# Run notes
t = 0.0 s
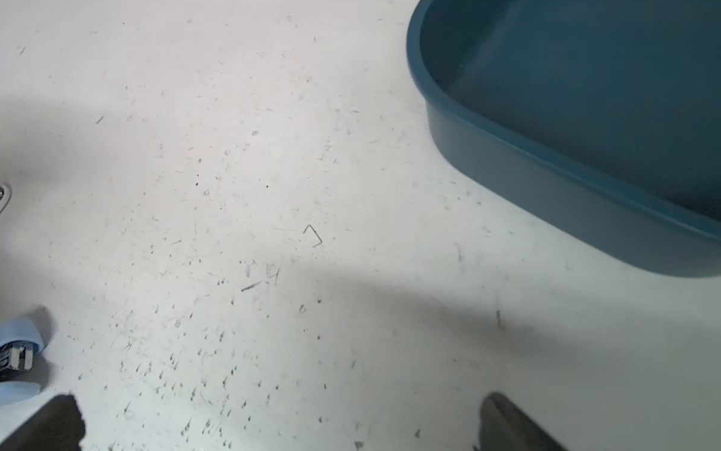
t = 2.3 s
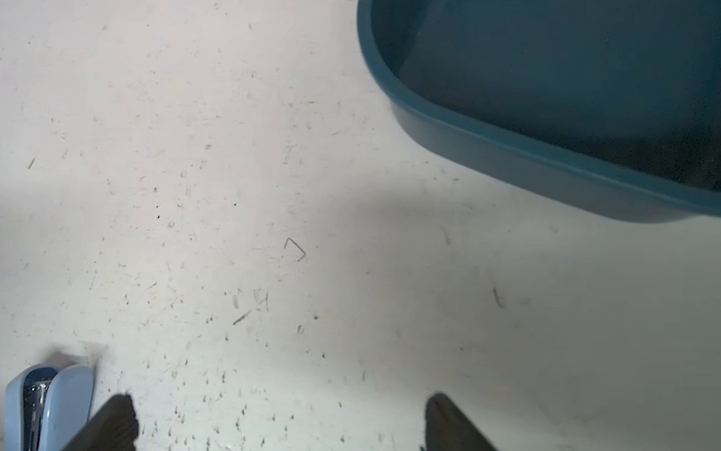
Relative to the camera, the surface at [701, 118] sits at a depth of 20.1 cm.
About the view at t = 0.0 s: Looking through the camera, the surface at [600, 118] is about 22.6 cm away.
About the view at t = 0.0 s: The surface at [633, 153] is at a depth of 21.8 cm.
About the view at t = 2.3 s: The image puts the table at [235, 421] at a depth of 19.7 cm.
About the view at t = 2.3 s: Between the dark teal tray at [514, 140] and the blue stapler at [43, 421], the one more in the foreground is the dark teal tray.
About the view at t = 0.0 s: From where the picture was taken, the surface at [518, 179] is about 17.9 cm away.
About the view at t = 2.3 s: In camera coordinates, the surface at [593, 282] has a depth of 19.5 cm.
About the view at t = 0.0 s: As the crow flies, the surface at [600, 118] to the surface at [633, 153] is 2.1 cm.
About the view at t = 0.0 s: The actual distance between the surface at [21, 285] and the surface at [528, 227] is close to 30.4 cm.
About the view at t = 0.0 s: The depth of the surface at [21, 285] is 23.4 cm.
